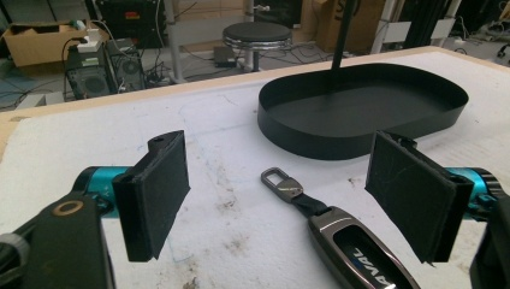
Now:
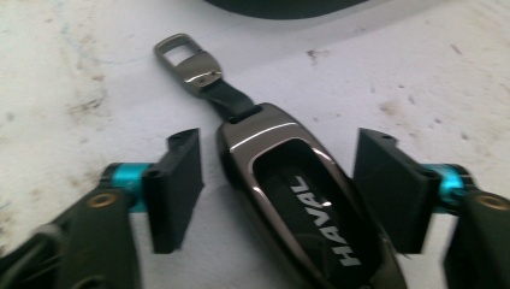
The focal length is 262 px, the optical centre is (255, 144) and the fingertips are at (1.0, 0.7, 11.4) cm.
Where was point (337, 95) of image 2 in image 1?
[370, 205]
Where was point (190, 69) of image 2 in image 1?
[285, 186]
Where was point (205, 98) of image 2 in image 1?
[294, 203]
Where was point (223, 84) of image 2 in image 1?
[304, 196]
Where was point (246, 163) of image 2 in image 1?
[330, 235]
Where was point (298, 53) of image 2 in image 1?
[343, 180]
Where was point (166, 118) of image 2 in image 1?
[272, 214]
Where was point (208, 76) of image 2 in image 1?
[296, 191]
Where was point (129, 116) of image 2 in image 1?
[251, 211]
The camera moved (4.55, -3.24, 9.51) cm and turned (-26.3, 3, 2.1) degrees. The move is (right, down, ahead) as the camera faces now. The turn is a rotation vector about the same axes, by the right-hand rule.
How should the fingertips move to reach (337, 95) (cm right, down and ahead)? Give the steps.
In image 1: (370, 205)
Lens distortion: small
Corrected for the turn = (370, 205) rotated by (26.3, -3, -2.1) degrees = (354, 79)
Shift in x = 354 − 337 = 17 px
Pixels from centre = 354 − 255 = 99 px
Depth = (focal length × move right − pixels from centre × move ahead) / shift = (262 × 4.55 − 99 × 9.51) / 17 = (1192.1 − 941.49) / 17 = 250.61 / 17 = 14.7 cm
Right of the camera = (x − centre x) × depth / focal length = (337 − 255) × 14.7 / 262 = 4.6 cm
Down from the camera = (y − centre y) × depth / focal length = (95 − 144) × 14.7 / 262 = -2.7 cm
From the fingertips = (right, down, depth) − fingertips = (4.6, -2.7, 14.7) − (1.0, 0.7, 11.4) = (3.6, -3.4, 3.3) cm
Would closing now pinch that exact spot? no
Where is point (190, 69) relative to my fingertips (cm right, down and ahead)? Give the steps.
In image 1: (285, 186)
Lens distortion: small
Corrected for the turn = (285, 186) rotated by (26.3, -3, -2.1) degrees = (271, 62)
Shift in x = 271 − 190 = 81 px
Pixels from centre = 271 − 255 = 16 px
Depth = (focal length × move right − pixels from centre × move ahead) / shift = (262 × 4.55 − 16 × 9.51) / 81 = (1192.1 − 152.16) / 81 = 1039.94 / 81 = 12.8 cm
Right of the camera = (x − centre x) × depth / focal length = (190 − 255) × 12.8 / 262 = -3.2 cm
Down from the camera = (y − centre y) × depth / focal length = (69 − 144) × 12.8 / 262 = -3.7 cm
From the fingertips = (right, down, depth) − fingertips = (-3.2, -3.7, 12.8) − (1.0, 0.7, 11.4) = (-4.2, -4.4, 1.4) cm
Would closing now pinch that exact spot? no
